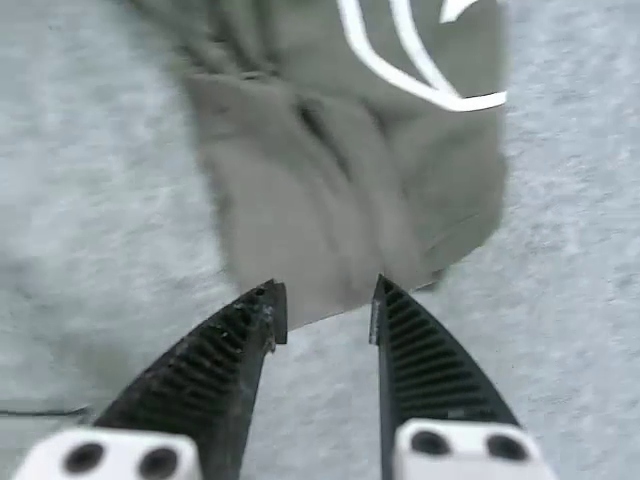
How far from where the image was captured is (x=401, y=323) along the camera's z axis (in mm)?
113

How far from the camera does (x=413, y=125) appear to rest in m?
0.22

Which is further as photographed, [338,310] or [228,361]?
[338,310]

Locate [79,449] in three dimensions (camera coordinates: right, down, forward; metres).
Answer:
(-0.038, 0.035, 0.073)

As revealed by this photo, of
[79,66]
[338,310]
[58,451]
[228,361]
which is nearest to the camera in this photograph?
[58,451]

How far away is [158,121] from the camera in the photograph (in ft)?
0.68

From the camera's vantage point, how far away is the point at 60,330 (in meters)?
0.24

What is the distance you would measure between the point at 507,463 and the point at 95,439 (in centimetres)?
6.7

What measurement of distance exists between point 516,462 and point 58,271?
22.4 cm

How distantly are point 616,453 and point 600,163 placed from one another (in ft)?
0.77

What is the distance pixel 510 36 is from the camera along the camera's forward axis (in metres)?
0.20

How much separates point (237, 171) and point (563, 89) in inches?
6.32

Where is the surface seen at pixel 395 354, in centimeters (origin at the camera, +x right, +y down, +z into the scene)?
(1.8, 2.7, 10.2)

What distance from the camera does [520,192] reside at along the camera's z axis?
23.8cm

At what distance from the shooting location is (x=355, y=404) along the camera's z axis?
0.933 ft

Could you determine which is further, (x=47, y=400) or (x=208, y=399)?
(x=47, y=400)

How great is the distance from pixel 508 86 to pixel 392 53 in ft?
0.19

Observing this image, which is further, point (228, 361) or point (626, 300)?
point (626, 300)

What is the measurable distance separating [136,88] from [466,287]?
19.8 cm

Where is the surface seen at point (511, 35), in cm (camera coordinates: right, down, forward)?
(8.8, -8.8, 20.3)

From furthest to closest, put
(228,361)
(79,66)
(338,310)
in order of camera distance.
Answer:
(338,310) > (79,66) > (228,361)

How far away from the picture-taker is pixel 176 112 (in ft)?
0.67

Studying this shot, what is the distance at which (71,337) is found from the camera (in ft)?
0.81
